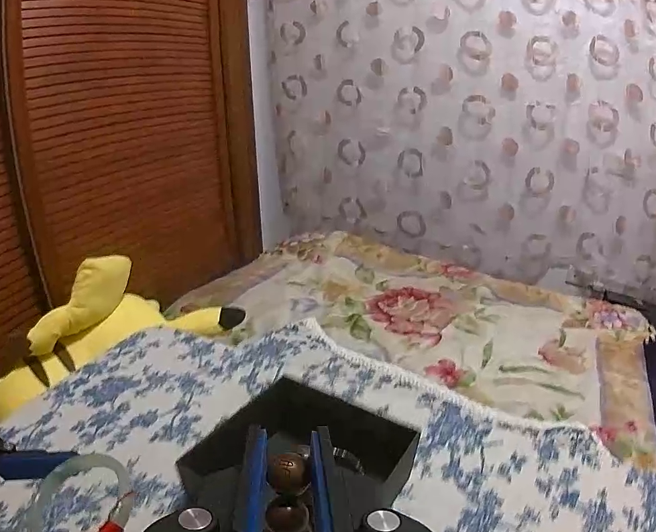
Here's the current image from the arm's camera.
Compute the depth of the point at (640, 272) in camera coordinates. (Unit: mm)

1647 millimeters

Compute the depth of the point at (519, 63) in camera coordinates. (Unit: mm)

1645 millimeters

Compute the depth of the point at (102, 283) in camera coordinates. (Unit: mm)

661 millimeters

Compute the depth of the point at (141, 84) in camera coordinates. (Unit: mm)

974 millimeters

Compute the depth of the point at (212, 387) in camera coordinates. (Unit: mm)

413 millimeters

Compute the depth of the point at (322, 199) in camera coordinates. (Unit: mm)

2336 millimeters

